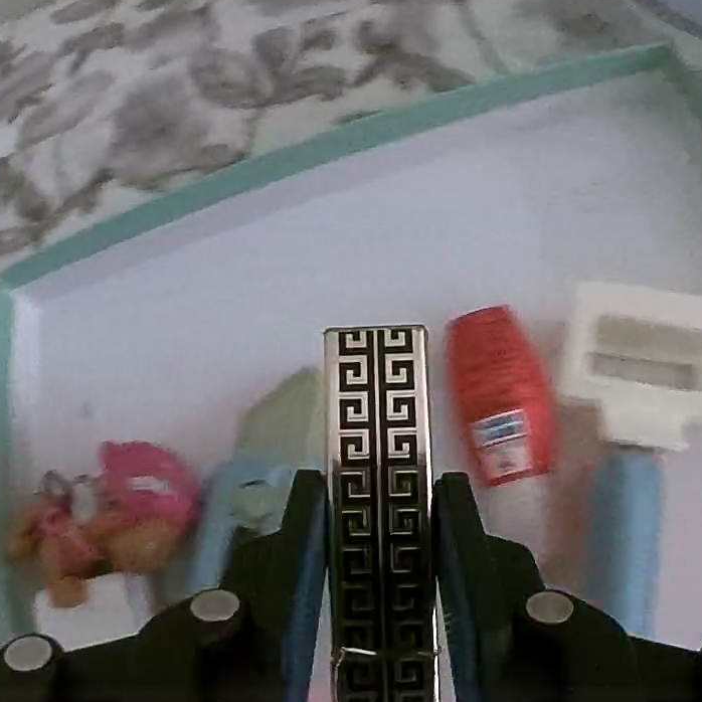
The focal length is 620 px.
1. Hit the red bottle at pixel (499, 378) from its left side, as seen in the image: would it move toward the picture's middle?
no
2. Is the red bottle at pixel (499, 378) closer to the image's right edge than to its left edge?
yes
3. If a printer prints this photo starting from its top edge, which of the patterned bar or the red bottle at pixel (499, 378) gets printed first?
the red bottle
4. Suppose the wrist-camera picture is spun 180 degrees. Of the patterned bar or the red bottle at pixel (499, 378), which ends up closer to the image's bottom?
the red bottle
